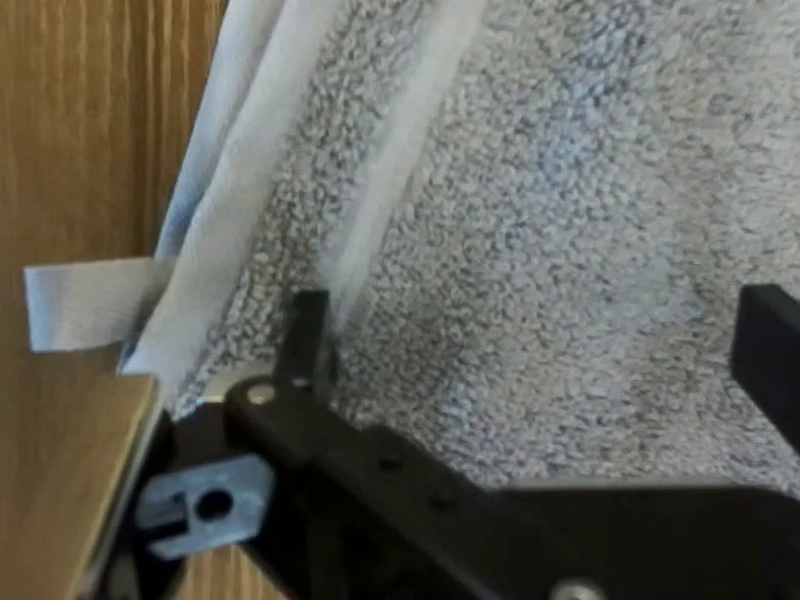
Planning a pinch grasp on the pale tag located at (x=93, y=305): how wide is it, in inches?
0.7 in.
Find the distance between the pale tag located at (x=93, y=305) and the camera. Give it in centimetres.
16.3 cm.
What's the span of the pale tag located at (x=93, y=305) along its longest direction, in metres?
0.028 m.
